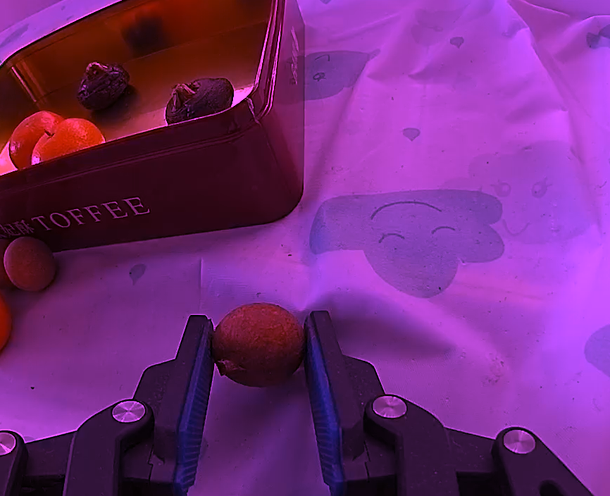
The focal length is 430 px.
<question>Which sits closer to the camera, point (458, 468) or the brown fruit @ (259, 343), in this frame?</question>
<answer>Point (458, 468)</answer>
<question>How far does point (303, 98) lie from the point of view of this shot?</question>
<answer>200 mm</answer>
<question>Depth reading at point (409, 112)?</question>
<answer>179 mm</answer>
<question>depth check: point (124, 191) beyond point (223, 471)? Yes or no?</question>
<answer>Yes</answer>
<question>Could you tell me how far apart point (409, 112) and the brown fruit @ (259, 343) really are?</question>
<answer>123 mm</answer>
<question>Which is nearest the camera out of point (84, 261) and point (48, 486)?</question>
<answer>Point (48, 486)</answer>
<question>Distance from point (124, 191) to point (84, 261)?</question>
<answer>47 mm</answer>
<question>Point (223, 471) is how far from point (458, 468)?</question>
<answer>70 mm</answer>
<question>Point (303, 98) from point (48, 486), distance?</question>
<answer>187 mm</answer>
